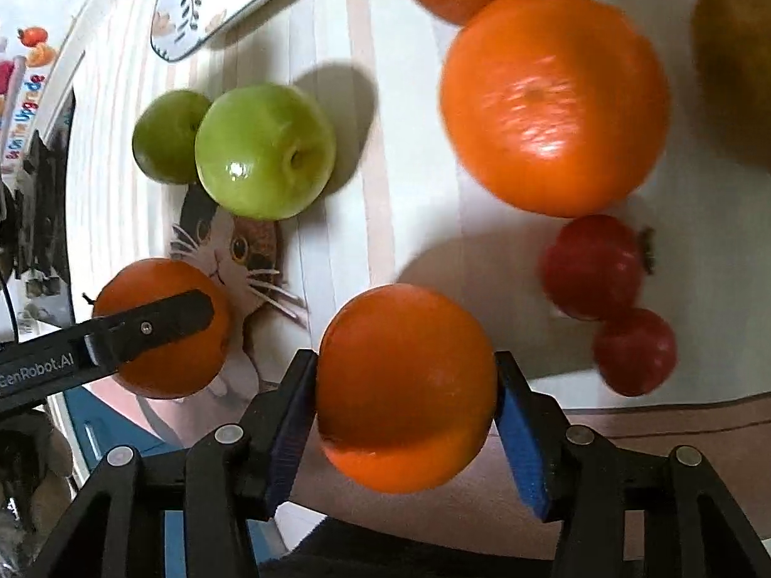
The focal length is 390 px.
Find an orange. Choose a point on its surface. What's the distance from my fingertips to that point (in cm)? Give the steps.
Where the fingertips would meet: pixel (405, 367), depth ≈ 12.9 cm
Orange: pixel (405, 387), depth ≈ 8.7 cm
Forward = object depth - fingertip depth = 8.7 - 12.9 = -4.2 cm
Right of the fingertips ≈ 0.0 cm
Down from the fingertips ≈ -0.7 cm
Distance = √(forward² + right² + down²) = √((-4.2)² + 0.0² + (-0.7)²) = 4.3 cm
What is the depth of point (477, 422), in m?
0.09
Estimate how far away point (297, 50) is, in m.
0.16
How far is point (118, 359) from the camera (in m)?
0.11
